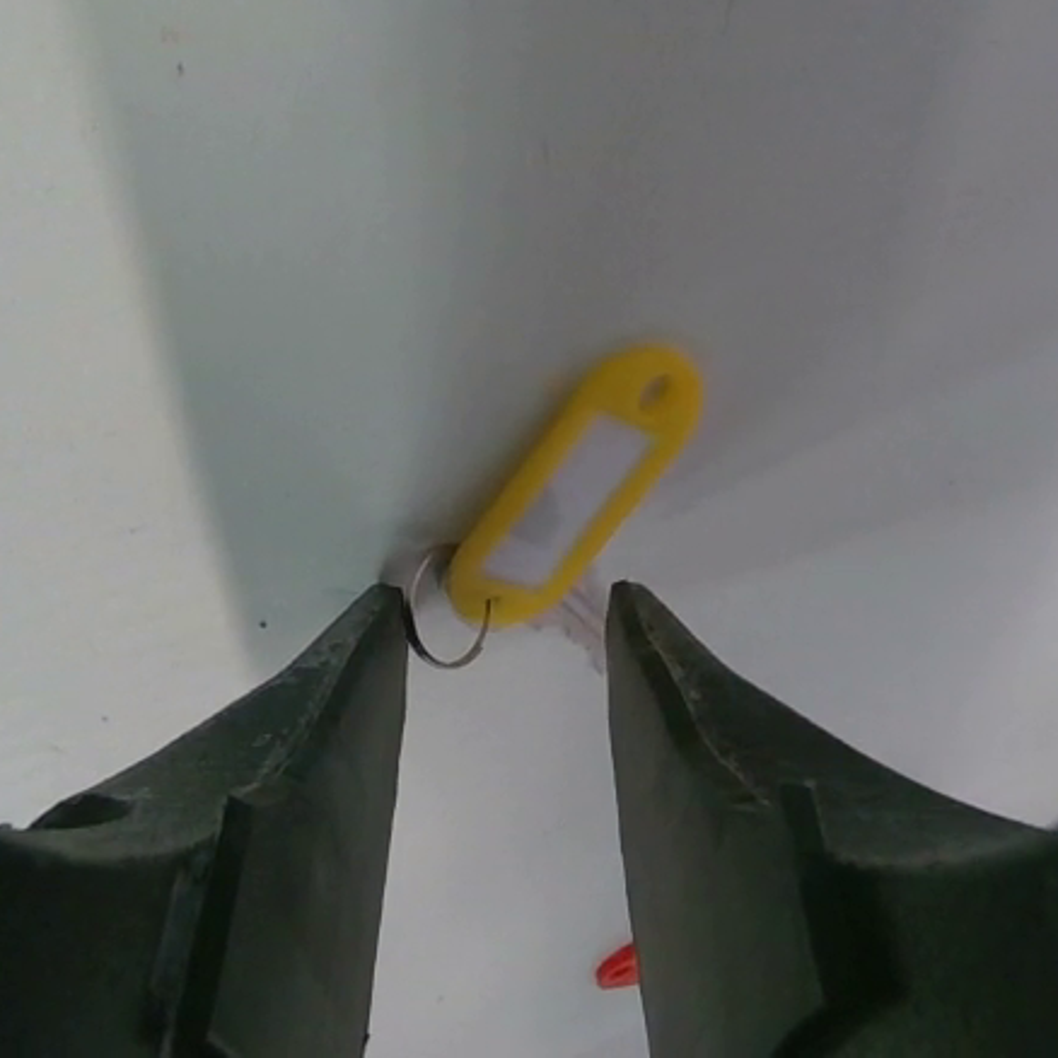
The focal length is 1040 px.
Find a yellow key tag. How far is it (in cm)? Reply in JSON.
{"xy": [621, 428], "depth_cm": 14.3}
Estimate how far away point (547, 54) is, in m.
0.106
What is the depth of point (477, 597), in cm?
15.3
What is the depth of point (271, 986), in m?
0.068
